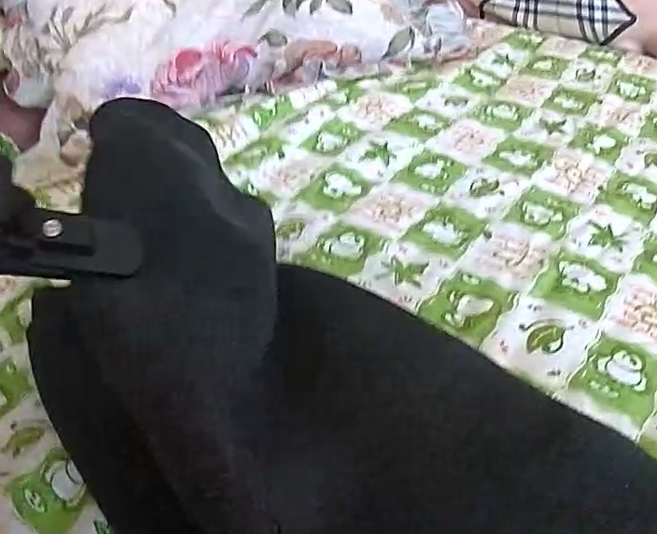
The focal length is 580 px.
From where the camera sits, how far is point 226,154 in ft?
1.36

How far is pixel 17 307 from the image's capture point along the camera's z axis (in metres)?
0.30

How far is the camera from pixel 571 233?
1.007 feet

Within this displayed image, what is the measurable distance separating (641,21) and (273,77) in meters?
0.34

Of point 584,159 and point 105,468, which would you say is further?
point 584,159

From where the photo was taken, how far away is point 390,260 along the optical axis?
1.005 feet

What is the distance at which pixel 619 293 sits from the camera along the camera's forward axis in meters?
0.27

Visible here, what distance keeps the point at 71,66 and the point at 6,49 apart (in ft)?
0.23

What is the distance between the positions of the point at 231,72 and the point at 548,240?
1.021ft

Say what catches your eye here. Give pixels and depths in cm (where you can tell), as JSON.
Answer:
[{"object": "pants", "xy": [490, 490]}, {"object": "flowered pillow", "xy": [221, 3], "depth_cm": 47.3}]

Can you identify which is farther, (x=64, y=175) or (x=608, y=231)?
(x=64, y=175)

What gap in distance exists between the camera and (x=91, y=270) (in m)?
0.17

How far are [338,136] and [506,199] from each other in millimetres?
135

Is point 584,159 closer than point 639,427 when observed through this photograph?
No

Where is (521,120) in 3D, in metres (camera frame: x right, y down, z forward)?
(0.144, -0.114, 0.406)

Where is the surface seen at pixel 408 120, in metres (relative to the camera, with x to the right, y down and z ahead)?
(0.061, -0.111, 0.420)

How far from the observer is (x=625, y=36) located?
0.45m

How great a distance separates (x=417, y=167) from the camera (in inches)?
14.77
